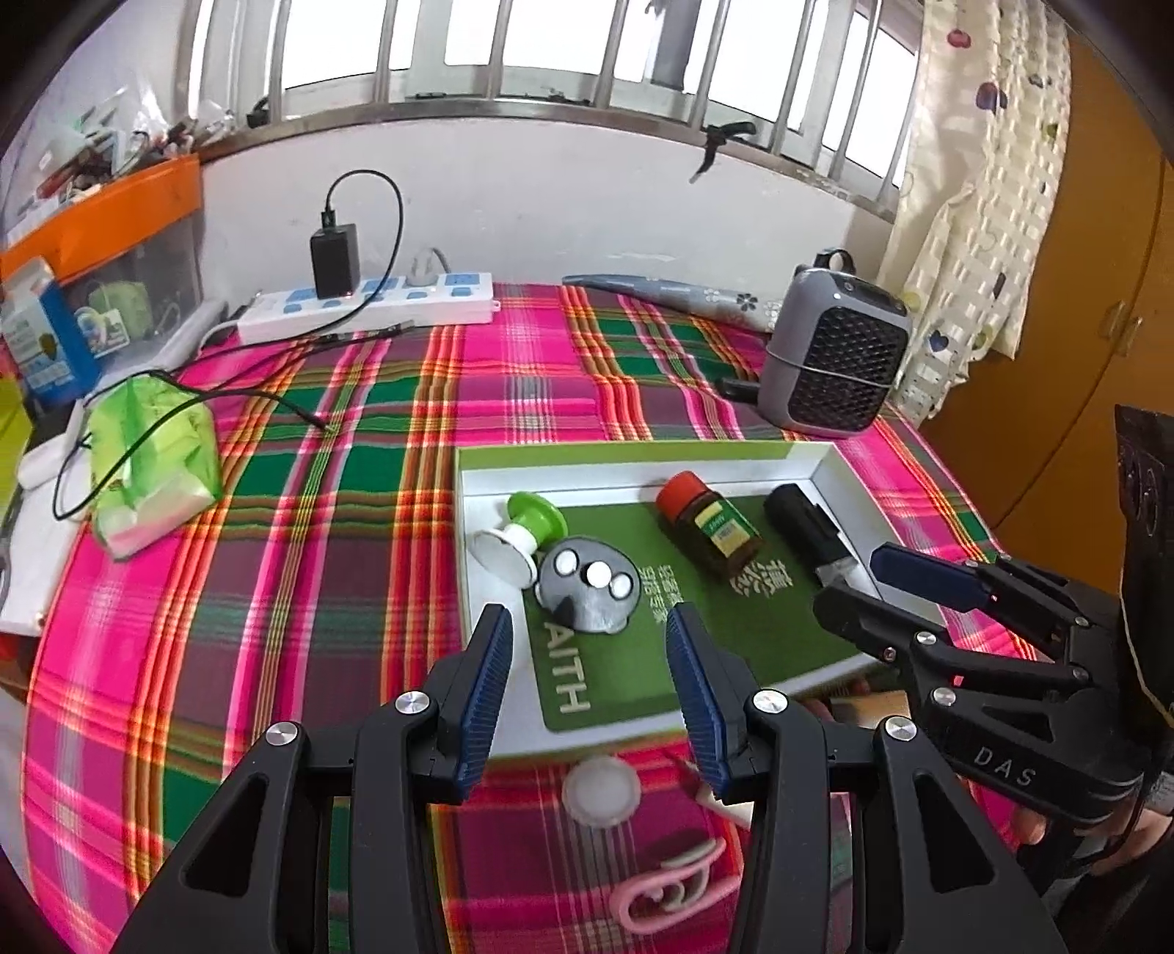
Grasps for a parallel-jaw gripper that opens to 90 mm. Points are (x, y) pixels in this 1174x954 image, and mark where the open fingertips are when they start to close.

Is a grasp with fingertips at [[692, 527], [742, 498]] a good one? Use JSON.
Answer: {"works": false, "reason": "finger_hits_object"}

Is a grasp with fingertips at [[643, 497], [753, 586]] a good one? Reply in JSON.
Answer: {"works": true}

